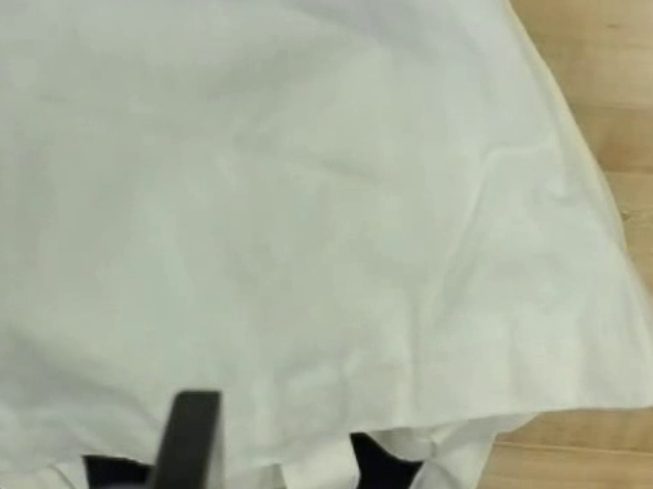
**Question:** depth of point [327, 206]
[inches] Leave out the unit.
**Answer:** 11.2

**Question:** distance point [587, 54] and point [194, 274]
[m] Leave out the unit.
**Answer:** 0.194

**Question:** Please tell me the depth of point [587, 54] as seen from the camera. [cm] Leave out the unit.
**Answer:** 39.3

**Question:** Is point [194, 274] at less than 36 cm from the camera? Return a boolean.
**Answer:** True

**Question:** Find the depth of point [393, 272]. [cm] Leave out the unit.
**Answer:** 28.1

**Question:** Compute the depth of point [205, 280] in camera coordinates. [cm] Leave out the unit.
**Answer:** 28.6

